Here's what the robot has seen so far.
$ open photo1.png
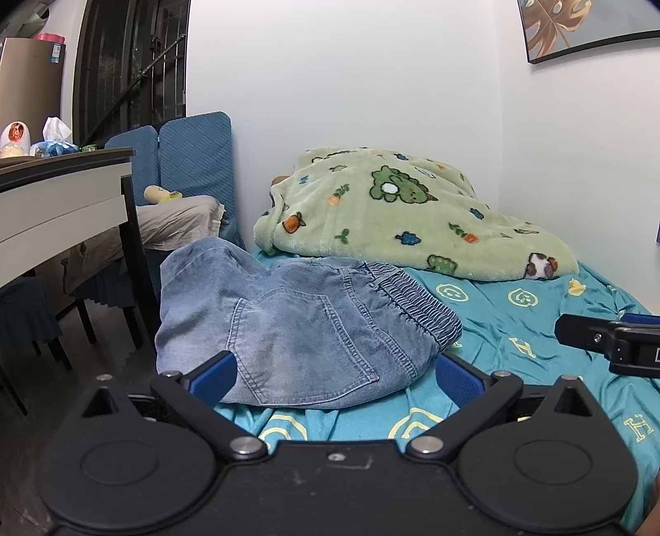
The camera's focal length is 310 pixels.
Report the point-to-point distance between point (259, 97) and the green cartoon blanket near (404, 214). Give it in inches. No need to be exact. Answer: 34
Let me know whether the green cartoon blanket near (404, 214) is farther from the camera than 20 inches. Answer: Yes
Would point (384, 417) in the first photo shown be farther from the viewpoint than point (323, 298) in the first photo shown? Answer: No
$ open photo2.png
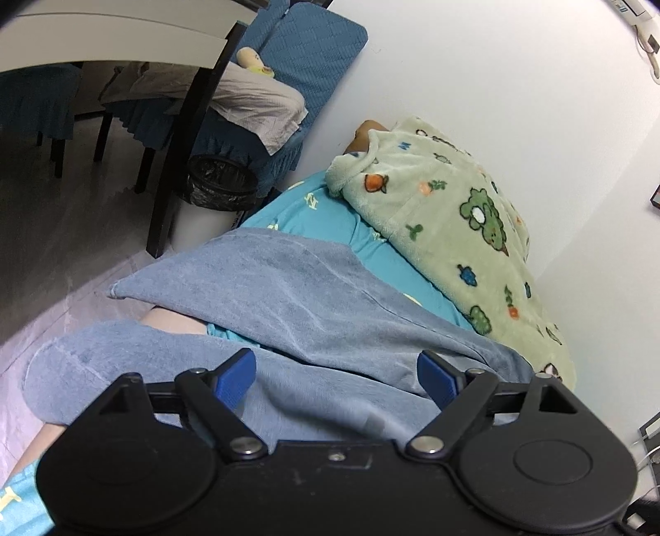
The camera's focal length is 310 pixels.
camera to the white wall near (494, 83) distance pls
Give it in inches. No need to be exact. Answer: 34
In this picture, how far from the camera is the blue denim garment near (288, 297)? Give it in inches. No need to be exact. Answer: 13
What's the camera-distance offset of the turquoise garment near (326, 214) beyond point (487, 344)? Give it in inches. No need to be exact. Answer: 4
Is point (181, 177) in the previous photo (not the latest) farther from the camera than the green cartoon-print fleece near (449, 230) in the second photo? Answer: Yes
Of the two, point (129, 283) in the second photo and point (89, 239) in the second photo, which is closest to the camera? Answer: point (129, 283) in the second photo
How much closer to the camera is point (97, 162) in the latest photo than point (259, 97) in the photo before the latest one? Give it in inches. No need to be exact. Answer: 9
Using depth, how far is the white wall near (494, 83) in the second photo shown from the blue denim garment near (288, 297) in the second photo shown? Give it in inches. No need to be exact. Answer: 45
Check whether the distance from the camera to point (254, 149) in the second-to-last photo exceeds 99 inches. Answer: No
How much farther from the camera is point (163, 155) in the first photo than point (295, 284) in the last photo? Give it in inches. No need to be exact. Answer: 28
